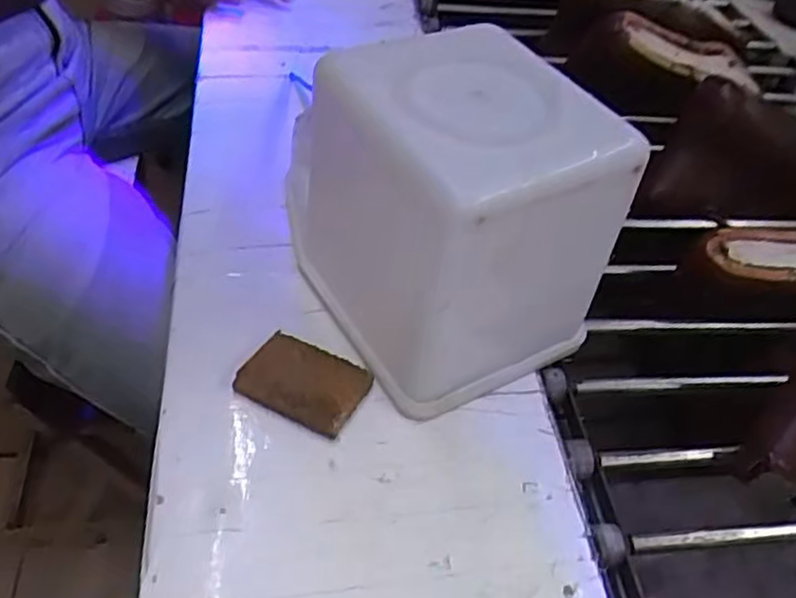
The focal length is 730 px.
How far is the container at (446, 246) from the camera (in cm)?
44.1
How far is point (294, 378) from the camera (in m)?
0.430
